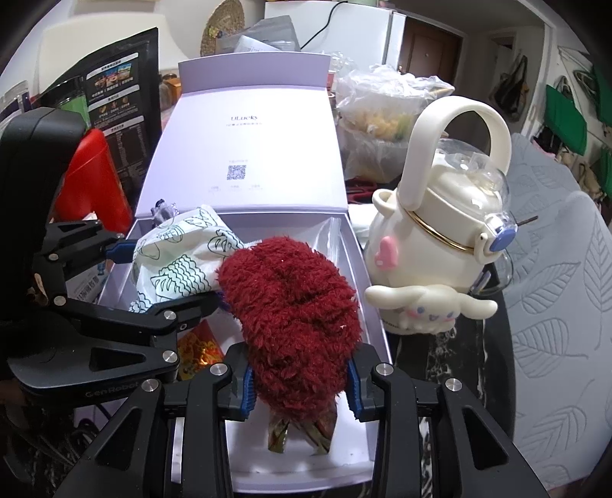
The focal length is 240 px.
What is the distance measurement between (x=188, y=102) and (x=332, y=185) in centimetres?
24.2

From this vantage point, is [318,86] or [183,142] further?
[318,86]

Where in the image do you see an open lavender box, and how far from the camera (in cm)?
[356,261], 19.7 cm

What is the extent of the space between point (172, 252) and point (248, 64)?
0.962 ft

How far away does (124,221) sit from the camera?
0.250 metres

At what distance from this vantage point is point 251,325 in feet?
0.266

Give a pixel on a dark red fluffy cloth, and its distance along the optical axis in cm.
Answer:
(295, 307), 8.6 cm

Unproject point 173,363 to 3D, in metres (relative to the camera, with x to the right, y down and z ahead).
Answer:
(-0.056, 0.044, 0.085)

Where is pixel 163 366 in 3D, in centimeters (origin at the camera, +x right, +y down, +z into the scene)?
(-5.9, 4.5, 8.1)

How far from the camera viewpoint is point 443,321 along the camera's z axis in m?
0.136

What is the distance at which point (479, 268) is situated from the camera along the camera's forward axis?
0.122m

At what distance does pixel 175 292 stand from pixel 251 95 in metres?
0.279

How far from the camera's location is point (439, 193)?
11.0 centimetres

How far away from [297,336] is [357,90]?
32.1 centimetres

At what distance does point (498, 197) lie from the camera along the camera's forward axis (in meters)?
0.101

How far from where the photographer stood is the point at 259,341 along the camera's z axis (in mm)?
78

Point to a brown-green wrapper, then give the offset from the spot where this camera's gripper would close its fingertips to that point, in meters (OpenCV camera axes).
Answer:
[323,430], offset (0.011, 0.058, -0.021)

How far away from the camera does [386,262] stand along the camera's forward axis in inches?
5.74

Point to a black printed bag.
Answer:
(119,96)

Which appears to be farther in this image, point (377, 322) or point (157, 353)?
point (377, 322)

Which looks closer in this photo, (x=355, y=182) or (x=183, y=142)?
(x=183, y=142)
